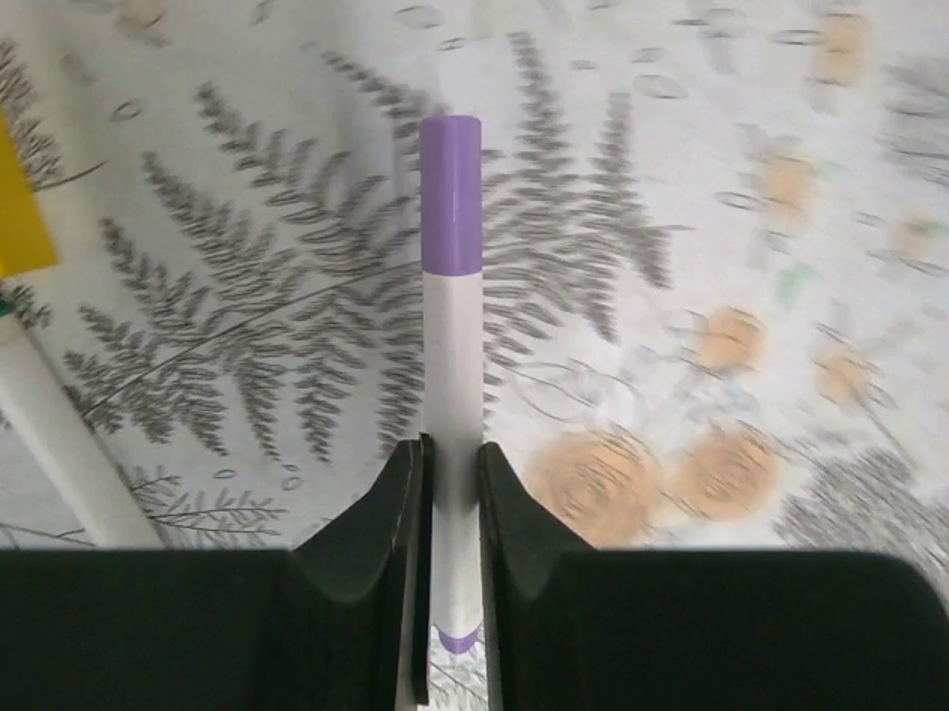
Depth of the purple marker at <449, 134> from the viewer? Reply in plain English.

Along the camera's viewing axis, the purple marker at <449, 134> is 12.4 centimetres out.

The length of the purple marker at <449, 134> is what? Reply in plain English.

In the real world, the longest dimension of the purple marker at <449, 134> is about 12.3 centimetres.

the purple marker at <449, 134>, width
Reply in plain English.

A gripper closing on the purple marker at <449, 134> needs an opening of about 1.2 centimetres.

